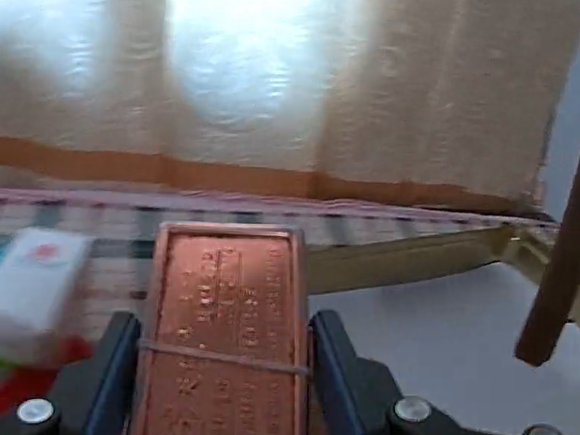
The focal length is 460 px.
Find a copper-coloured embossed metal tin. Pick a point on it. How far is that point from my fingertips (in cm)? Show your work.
Where the fingertips would meet: pixel (223, 327), depth ≈ 13.1 cm
Copper-coloured embossed metal tin: pixel (209, 427), depth ≈ 9.4 cm
Ahead = object depth - fingertip depth = 9.4 - 13.1 = -3.7 cm
Right of the fingertips ≈ -0.3 cm
Down from the fingertips ≈ 1.4 cm
Total distance = √(ahead² + right² + down²) = √((-3.7)² + (-0.3)² + 1.4²) = 4.0 cm
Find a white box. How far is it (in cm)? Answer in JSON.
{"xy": [13, 312], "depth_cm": 18.9}
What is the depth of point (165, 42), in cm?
35.1
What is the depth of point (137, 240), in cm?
35.1
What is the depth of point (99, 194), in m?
0.393
